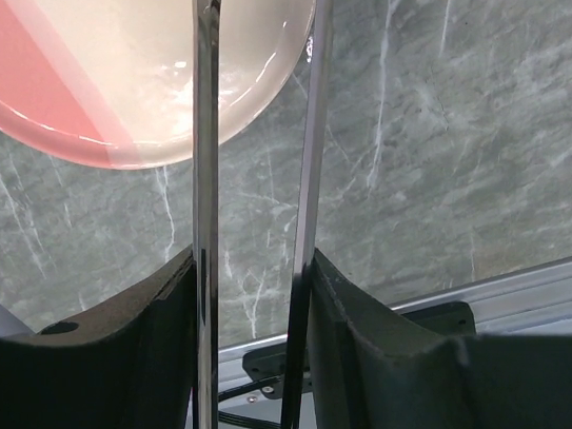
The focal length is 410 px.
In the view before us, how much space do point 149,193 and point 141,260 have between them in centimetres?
6.3

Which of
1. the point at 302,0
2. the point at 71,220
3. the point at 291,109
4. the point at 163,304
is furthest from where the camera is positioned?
the point at 71,220

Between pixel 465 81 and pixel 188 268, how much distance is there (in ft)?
0.620

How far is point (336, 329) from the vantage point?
79 mm

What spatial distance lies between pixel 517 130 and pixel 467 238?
0.279ft

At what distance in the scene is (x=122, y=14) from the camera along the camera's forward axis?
19.1 centimetres

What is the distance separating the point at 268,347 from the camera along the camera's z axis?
0.369 m

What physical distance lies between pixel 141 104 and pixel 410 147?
0.157 m

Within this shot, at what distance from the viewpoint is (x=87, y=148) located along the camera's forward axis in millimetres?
228

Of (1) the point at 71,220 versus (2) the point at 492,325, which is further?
(2) the point at 492,325

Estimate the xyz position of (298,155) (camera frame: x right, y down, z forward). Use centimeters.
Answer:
(0.8, -3.6, 25.1)

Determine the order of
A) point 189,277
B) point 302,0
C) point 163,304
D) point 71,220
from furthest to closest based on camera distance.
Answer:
point 71,220 → point 302,0 → point 189,277 → point 163,304

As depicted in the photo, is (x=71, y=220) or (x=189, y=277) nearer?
(x=189, y=277)

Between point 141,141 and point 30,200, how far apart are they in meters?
0.099

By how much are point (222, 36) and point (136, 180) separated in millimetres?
109

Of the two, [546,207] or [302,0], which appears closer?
[302,0]

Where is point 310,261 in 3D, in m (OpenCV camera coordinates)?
(0.007, 0.014, 0.124)

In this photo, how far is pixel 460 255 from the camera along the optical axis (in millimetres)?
308

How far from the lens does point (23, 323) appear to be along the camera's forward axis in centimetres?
34.3

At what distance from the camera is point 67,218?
0.902 ft

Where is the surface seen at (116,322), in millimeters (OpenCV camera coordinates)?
(-32, 20, 78)

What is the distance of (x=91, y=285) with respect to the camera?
12.40 inches

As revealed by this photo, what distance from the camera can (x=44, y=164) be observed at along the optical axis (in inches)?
9.77
